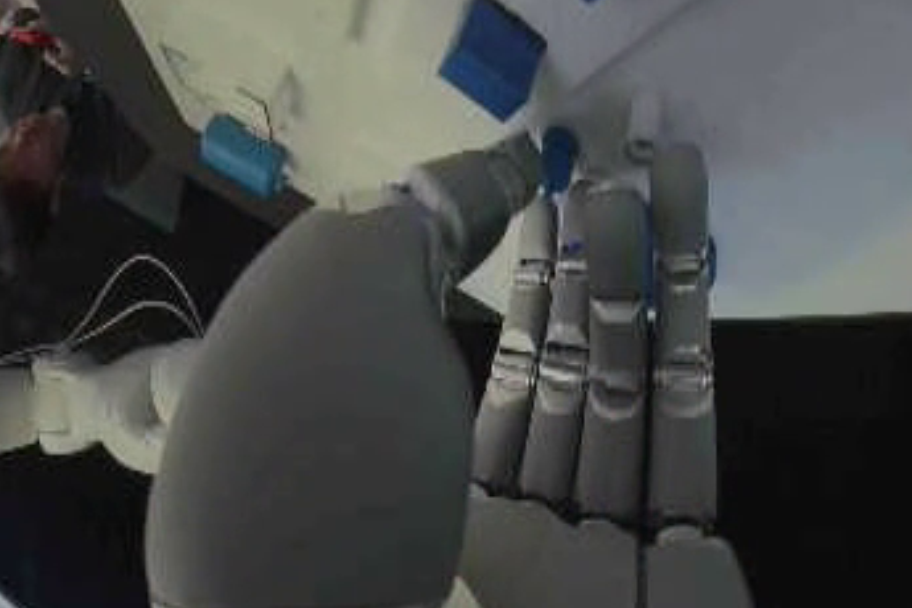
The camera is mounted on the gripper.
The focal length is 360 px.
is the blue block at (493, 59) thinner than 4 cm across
yep
